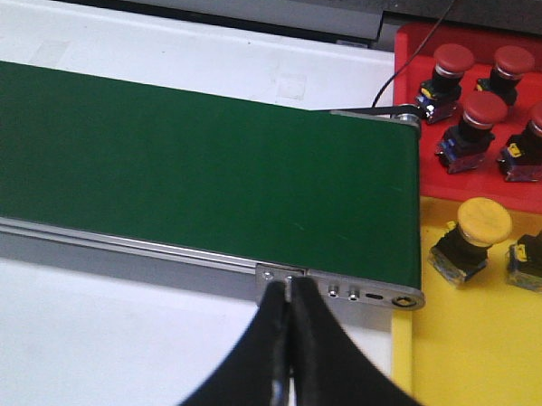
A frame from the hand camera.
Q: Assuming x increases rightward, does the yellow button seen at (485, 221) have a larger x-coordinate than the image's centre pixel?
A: yes
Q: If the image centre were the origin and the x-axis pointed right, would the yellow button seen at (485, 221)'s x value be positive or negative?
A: positive
